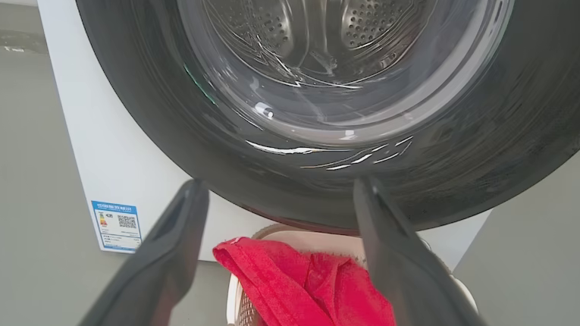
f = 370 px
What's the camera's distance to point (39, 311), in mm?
468 millimetres
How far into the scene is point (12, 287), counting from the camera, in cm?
48.2 centimetres
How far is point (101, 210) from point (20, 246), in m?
0.145 metres
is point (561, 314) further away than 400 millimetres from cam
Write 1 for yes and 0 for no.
1
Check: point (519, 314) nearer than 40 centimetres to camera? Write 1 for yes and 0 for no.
0
